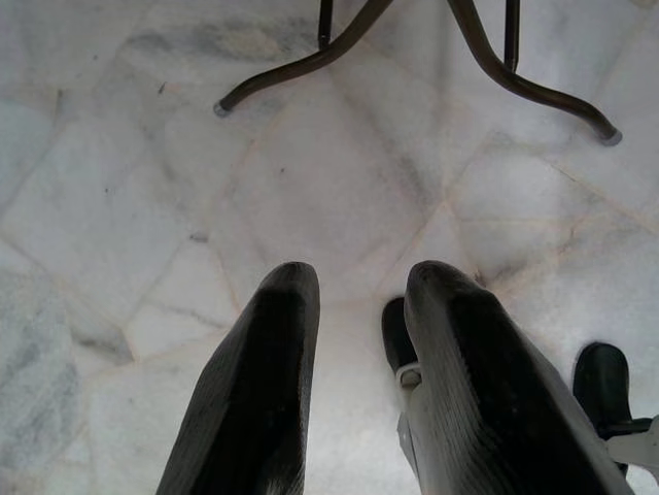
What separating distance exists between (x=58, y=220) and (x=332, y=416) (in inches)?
23.82

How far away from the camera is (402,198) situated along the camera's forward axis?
27.12 inches

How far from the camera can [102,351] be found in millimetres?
723

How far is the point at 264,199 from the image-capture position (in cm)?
71.8

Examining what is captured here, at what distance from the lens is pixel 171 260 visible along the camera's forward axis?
726mm

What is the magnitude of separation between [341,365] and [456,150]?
1.307 ft

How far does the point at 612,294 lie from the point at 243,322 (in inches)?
28.50

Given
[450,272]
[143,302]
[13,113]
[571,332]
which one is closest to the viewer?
[450,272]

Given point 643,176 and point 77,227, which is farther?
point 77,227

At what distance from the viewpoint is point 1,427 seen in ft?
2.39

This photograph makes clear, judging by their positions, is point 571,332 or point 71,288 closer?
point 571,332

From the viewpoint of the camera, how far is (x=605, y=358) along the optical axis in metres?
0.62

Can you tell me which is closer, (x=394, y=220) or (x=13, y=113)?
(x=394, y=220)

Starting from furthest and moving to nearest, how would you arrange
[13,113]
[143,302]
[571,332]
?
[13,113], [143,302], [571,332]

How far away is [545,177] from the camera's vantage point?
669 millimetres

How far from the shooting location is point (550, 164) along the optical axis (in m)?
0.67

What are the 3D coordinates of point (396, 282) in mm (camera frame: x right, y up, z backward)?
(102, -56, -674)

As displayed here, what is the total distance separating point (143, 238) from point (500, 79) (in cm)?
62.0

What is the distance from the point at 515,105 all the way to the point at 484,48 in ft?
0.78

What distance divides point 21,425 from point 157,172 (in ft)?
1.64

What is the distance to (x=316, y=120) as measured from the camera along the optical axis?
2.366ft

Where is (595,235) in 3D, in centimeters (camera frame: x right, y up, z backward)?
(41.2, 1.8, -65.2)

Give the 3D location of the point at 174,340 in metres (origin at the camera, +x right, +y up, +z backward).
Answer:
(-0.271, -0.160, -0.711)
